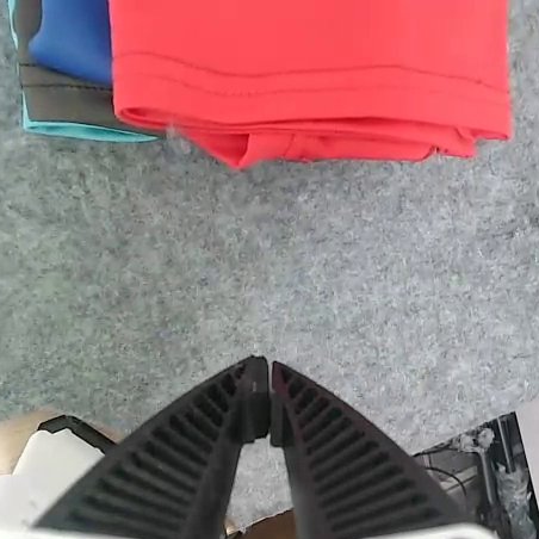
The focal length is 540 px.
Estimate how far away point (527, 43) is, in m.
0.276
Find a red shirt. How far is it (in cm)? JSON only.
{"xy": [307, 72], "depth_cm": 16.6}
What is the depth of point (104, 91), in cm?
18.7
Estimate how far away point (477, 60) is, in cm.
18.4
